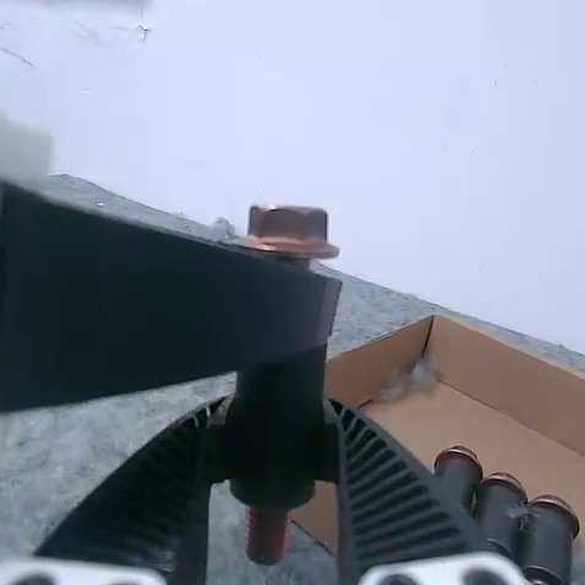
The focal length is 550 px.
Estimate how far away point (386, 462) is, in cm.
10.2
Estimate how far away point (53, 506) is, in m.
0.212
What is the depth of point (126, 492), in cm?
9.0
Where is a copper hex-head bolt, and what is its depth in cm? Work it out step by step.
Pixel: (285, 230)
Edge pixels: (249, 228), (326, 234)
Span in the image = √((326 - 249)² + (234 - 228)²) = 77 px
Real span ≈ 1.6 cm
Distance = focal length · real span / span in the image = 550 · 1.6 / 77 = 11.4 cm
